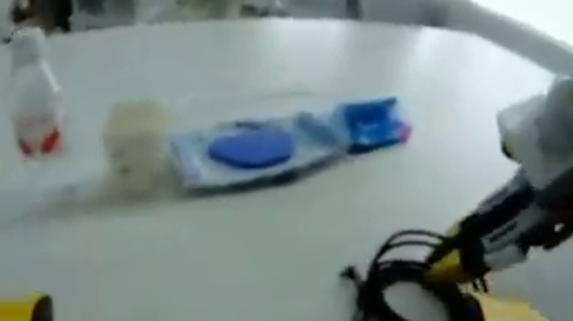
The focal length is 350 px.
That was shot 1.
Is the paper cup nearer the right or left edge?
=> Left.
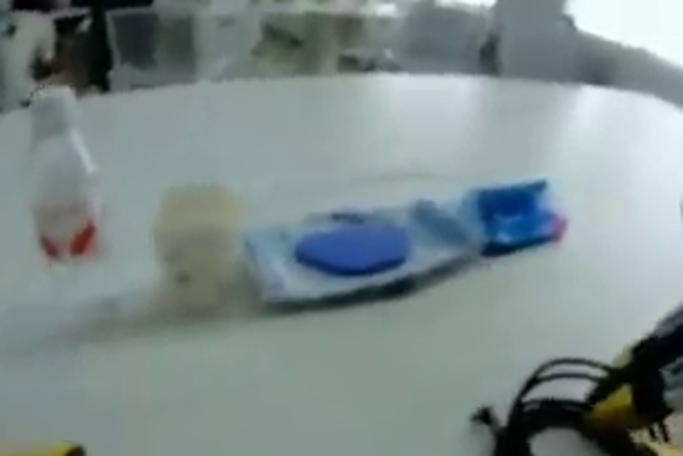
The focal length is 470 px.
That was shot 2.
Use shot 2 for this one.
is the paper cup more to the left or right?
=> Left.
